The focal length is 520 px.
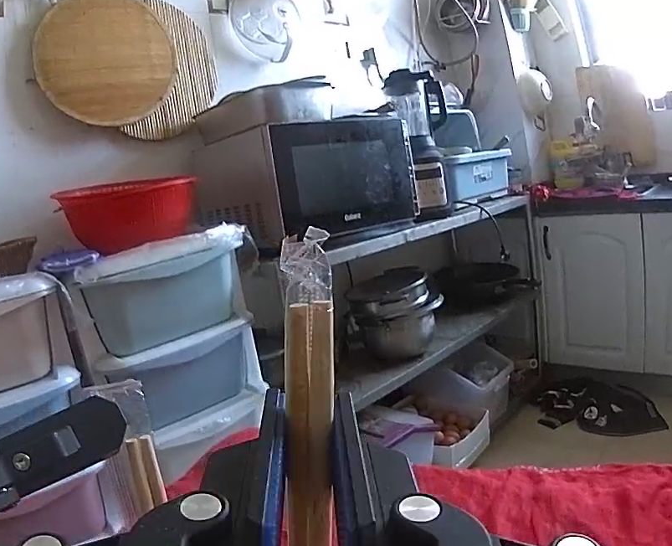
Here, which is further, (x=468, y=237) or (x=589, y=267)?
(x=468, y=237)

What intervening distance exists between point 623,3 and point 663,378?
1660 millimetres

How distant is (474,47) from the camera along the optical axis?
1.933m

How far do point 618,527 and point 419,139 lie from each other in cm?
120.4

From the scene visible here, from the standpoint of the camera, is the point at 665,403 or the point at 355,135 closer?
the point at 355,135

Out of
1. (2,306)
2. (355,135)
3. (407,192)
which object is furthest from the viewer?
(407,192)

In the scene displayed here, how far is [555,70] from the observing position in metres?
2.110

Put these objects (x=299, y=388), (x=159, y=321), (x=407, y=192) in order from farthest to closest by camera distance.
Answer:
(x=407, y=192) → (x=159, y=321) → (x=299, y=388)

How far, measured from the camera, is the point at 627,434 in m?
1.458

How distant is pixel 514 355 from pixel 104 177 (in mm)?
1500

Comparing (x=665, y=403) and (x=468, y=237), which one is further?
(x=468, y=237)

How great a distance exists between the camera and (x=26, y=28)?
0.960 m

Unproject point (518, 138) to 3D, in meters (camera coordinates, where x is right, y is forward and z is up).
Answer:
(0.792, 2.073, 0.579)

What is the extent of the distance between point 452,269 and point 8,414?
1.638 meters

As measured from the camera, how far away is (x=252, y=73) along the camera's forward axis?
143.0 centimetres

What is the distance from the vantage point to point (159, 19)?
118.7cm

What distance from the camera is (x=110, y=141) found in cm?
113.3

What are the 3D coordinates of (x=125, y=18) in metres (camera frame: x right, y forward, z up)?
(-0.525, 1.110, 0.651)

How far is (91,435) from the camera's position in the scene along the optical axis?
141mm

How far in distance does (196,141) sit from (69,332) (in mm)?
653

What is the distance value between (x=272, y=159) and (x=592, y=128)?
1451 mm

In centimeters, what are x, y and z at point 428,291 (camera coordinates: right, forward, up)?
(25.9, 141.8, -5.2)

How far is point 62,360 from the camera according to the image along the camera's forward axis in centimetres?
81.1
